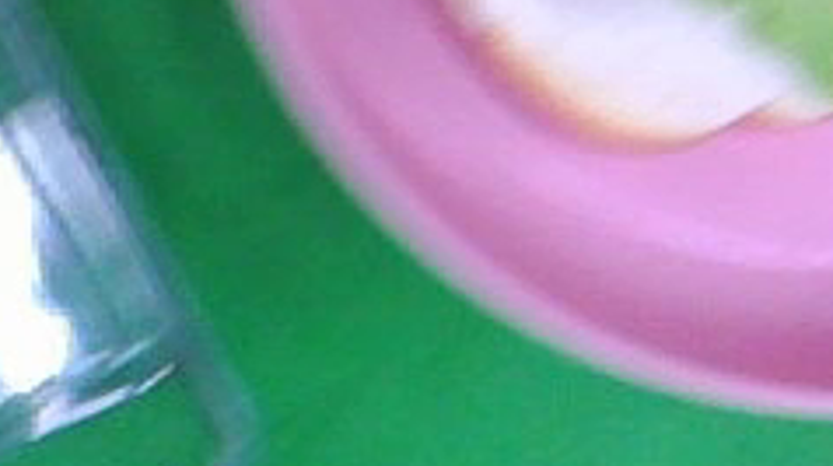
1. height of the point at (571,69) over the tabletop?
The point at (571,69) is 2.2 centimeters above the tabletop.
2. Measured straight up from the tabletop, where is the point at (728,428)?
The point at (728,428) is 0.0 centimeters above the tabletop.
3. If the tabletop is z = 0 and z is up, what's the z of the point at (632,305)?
The point at (632,305) is 2.2 centimeters above the tabletop.
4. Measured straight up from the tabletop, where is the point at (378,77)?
The point at (378,77) is 1.9 centimeters above the tabletop.
